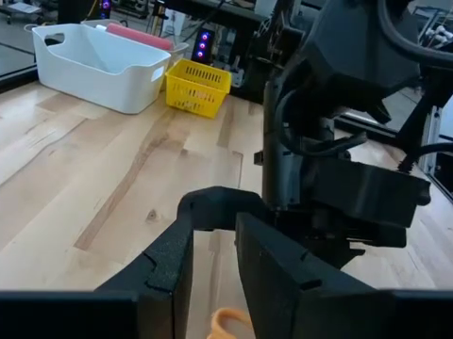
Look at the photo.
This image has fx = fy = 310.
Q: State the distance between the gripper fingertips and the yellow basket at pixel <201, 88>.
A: 17.3 inches
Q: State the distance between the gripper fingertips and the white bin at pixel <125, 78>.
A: 15.0 inches
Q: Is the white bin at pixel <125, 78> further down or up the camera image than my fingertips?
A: up
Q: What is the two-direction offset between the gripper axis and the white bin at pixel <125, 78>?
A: left by 3.9 inches and up by 1.3 inches
